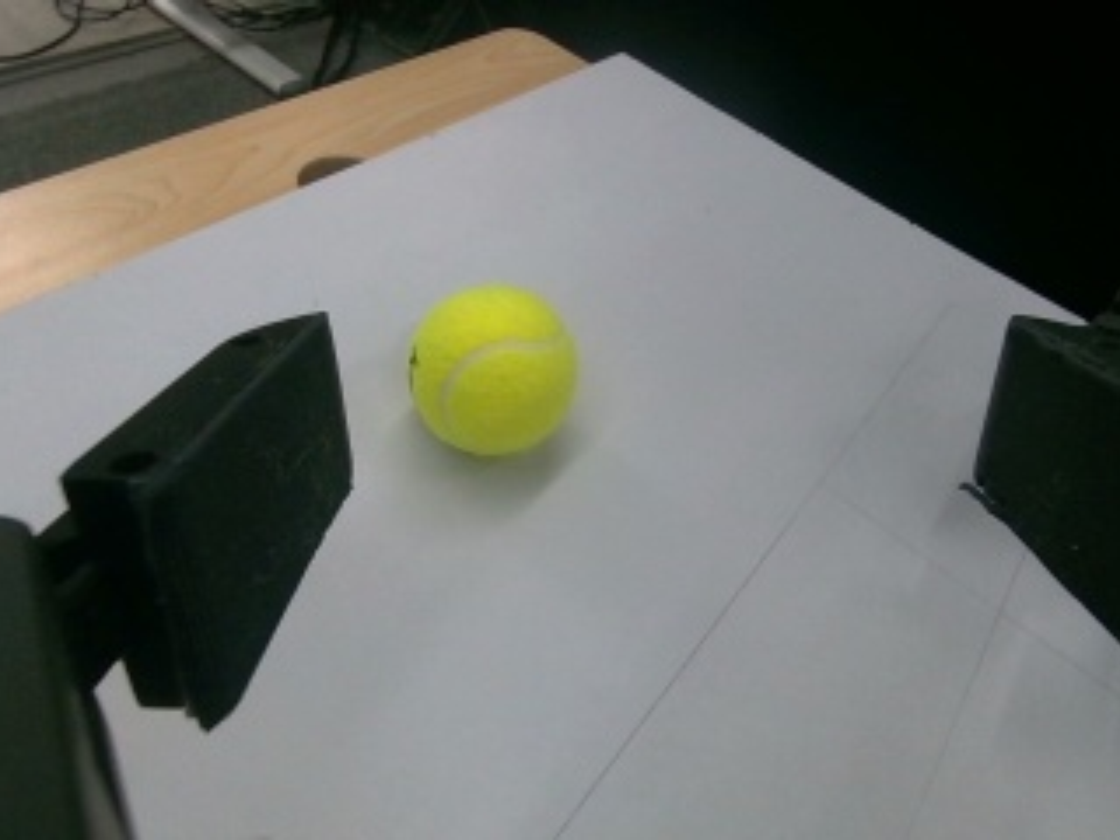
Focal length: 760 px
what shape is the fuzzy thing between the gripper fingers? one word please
sphere
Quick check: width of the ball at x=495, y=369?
approx. 61 mm
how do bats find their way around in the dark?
many bats use echolocation, making sounds and listening for the echoes.
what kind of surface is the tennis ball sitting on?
a flat, pale surface
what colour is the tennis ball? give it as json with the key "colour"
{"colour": "yellow"}
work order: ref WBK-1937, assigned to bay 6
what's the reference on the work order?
WBK-1937
